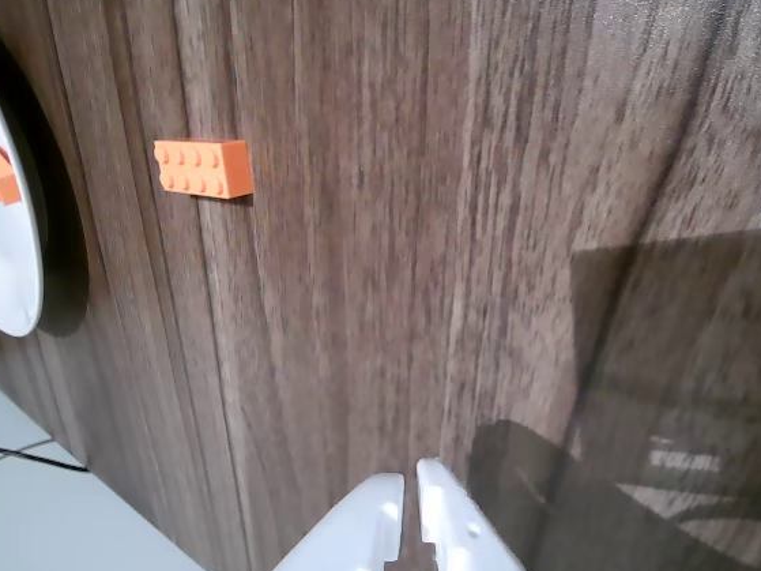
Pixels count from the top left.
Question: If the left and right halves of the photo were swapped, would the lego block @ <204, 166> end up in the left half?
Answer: no

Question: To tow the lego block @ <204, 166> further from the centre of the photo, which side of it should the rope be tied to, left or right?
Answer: left

